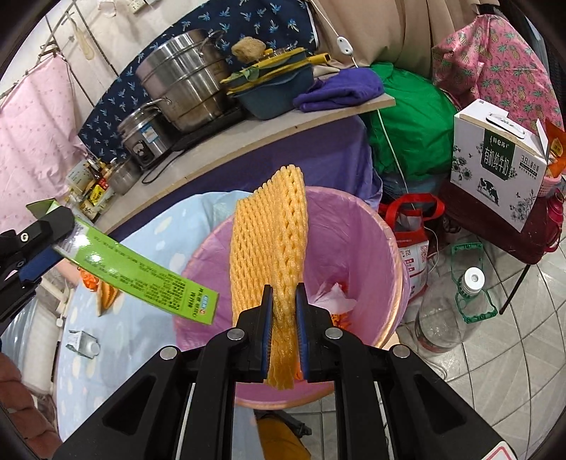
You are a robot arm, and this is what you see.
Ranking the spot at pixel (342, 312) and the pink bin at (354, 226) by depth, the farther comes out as the spot at pixel (342, 312).
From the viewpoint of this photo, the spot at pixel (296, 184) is 13.2cm away.
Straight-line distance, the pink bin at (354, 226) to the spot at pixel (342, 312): 12.7cm.
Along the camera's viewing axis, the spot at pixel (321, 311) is 9.4cm out.
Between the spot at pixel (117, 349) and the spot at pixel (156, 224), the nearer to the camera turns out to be the spot at pixel (117, 349).
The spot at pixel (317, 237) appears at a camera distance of 31.1cm.
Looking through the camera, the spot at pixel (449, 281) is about 72.0cm away.
